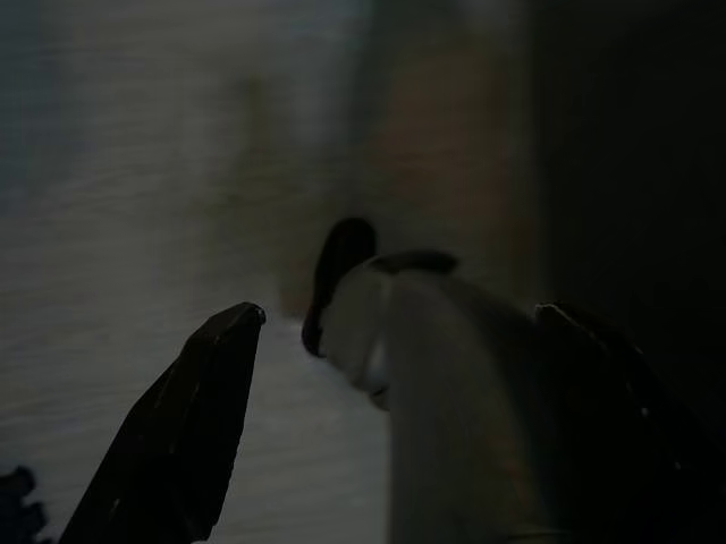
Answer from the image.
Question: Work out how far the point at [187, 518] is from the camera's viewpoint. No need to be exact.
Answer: I'd estimate 7 cm.

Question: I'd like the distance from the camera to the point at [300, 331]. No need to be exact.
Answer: Approximately 59 cm.

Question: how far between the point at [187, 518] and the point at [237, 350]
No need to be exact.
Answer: Somewhere around 3 cm.

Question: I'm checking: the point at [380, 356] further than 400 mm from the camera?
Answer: No.

